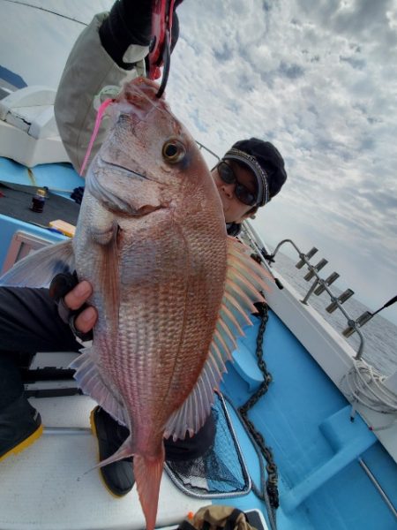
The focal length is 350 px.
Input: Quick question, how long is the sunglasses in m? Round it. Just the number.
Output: 0.17
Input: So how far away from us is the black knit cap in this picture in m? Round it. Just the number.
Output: 1.06
